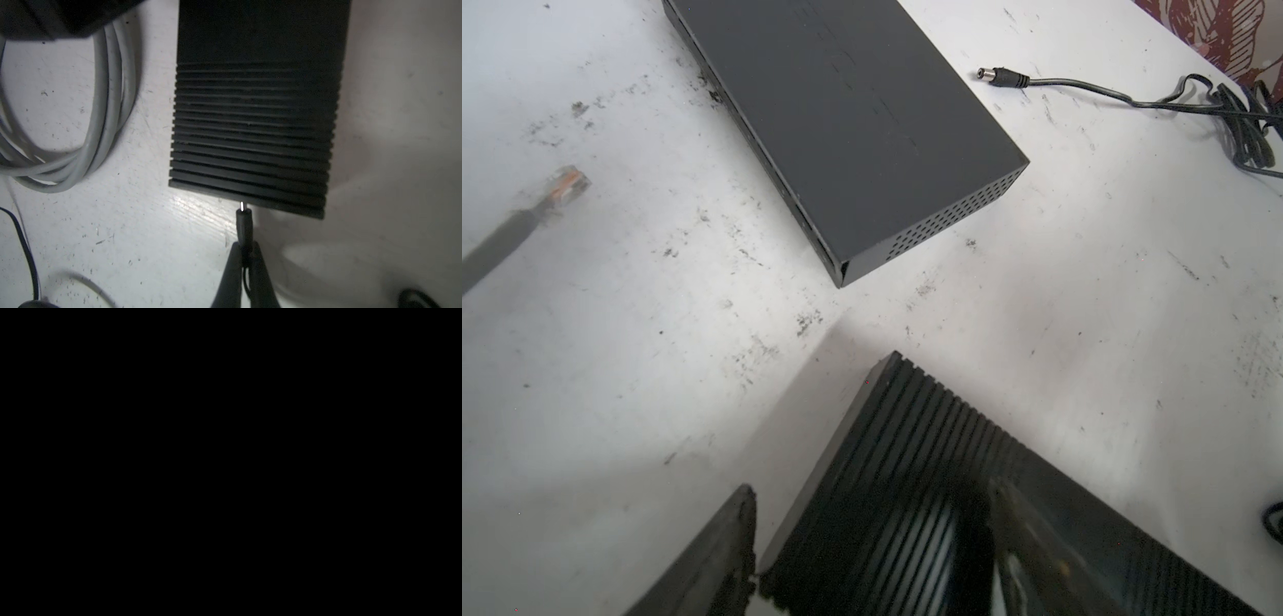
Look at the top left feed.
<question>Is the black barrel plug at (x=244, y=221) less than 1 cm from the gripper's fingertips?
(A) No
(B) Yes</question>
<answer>A</answer>
